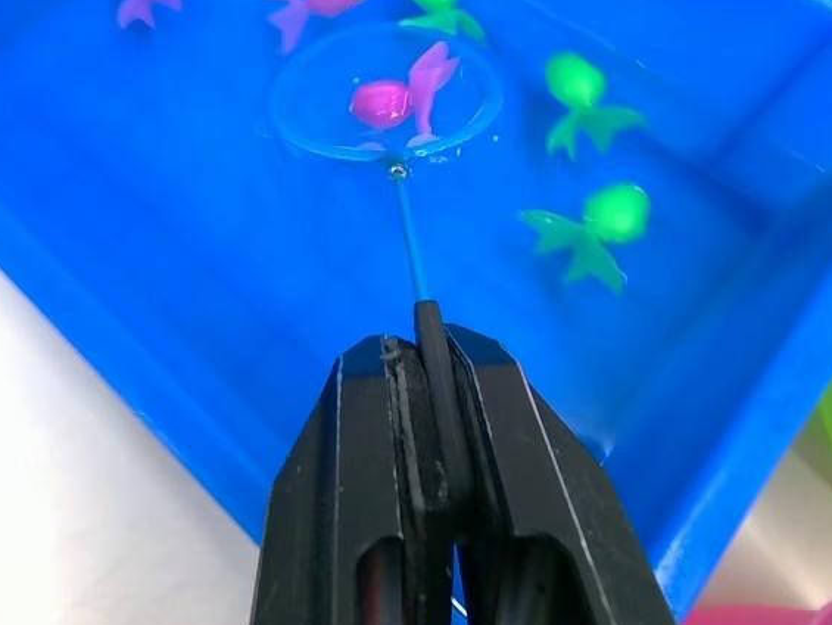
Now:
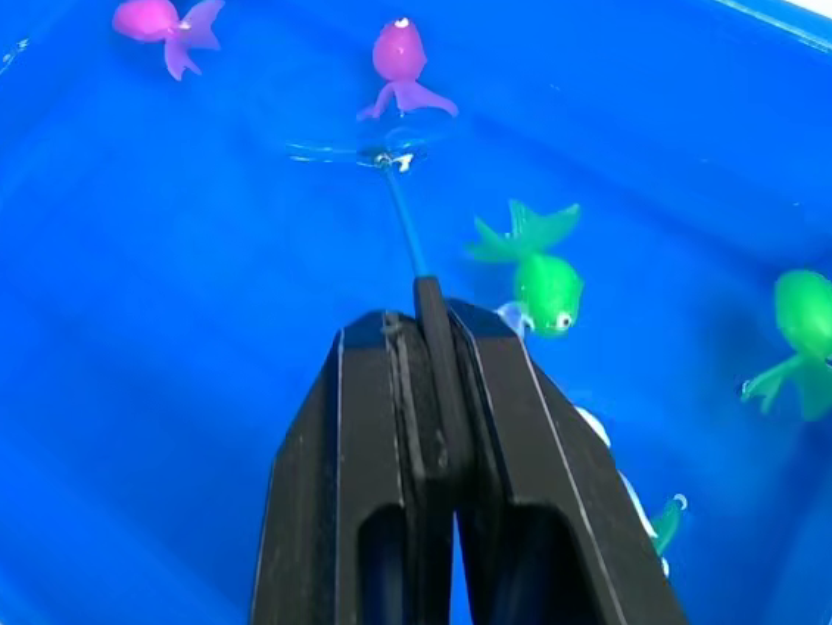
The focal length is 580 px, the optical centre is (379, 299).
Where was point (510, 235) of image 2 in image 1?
moved
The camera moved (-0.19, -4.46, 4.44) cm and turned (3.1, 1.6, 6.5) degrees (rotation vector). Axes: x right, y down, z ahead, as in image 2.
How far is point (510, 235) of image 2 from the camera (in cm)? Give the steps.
Match in image 1: it moved, so can't triangulate
Estimated depth: about 18.1 cm
